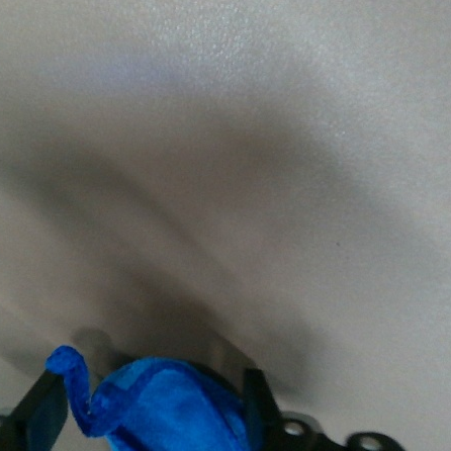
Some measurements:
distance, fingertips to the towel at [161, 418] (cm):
1.6
